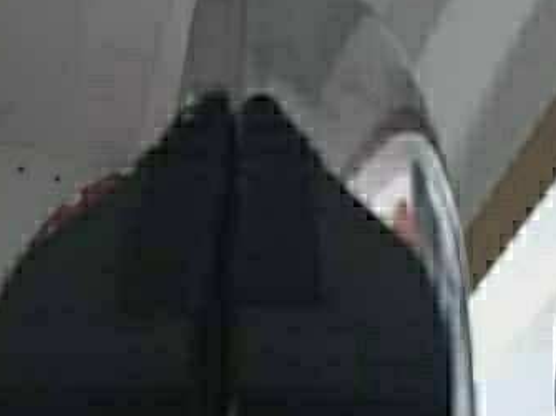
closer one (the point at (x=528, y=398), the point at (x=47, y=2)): The point at (x=47, y=2).
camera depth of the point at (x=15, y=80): 30.9 inches.
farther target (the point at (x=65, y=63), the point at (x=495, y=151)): The point at (x=65, y=63).
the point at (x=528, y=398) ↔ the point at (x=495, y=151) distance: 31.3 inches.
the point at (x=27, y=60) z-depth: 30.3 inches.
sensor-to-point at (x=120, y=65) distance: 30.1 inches.
